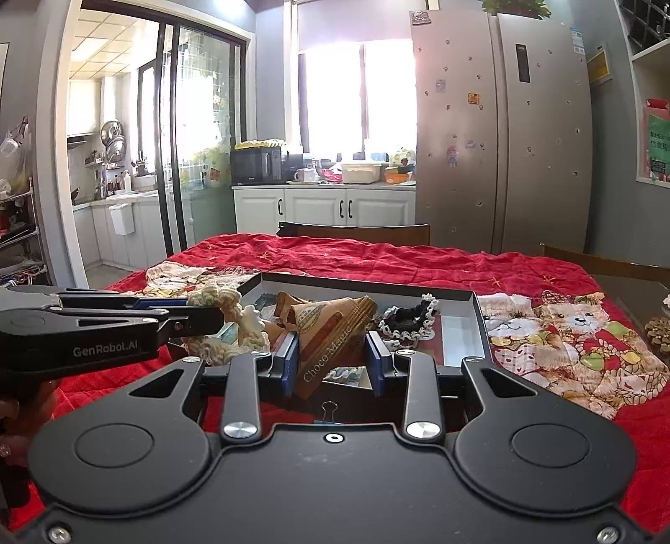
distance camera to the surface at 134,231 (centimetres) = 259
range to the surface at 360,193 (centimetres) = 192
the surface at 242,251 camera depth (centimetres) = 69
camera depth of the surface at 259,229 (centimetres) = 228
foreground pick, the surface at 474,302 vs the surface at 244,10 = surface at 474,302
